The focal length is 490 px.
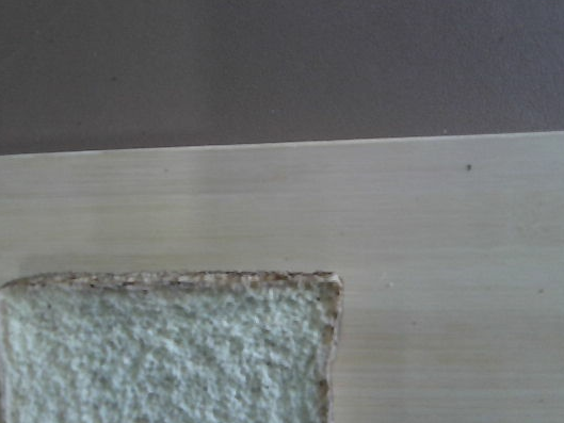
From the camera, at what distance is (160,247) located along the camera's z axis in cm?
16.6

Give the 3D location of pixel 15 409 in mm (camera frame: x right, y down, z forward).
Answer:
(-87, 65, 161)

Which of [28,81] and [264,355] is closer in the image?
[264,355]

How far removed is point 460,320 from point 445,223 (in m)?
0.031

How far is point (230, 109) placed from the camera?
175 mm

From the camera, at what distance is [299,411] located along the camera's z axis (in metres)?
0.156

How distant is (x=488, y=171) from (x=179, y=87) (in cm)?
10.9

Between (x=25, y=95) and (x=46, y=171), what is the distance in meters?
0.036

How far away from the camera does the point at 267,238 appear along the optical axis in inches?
6.41

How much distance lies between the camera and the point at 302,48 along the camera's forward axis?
0.565ft

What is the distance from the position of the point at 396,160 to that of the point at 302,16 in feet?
0.202

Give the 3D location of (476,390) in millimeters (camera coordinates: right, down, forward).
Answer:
(61, 56, 158)

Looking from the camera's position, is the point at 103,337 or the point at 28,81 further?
the point at 28,81

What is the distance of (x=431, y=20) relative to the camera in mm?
168

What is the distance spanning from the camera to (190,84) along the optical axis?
0.177 metres

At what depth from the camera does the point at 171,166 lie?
0.166 meters

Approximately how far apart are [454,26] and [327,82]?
0.153 ft

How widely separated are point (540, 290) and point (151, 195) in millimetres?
128

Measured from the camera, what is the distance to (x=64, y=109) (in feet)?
0.596

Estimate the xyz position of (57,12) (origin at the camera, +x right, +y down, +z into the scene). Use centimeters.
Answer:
(-8.5, -7.5, 18.1)

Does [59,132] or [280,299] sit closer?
[280,299]
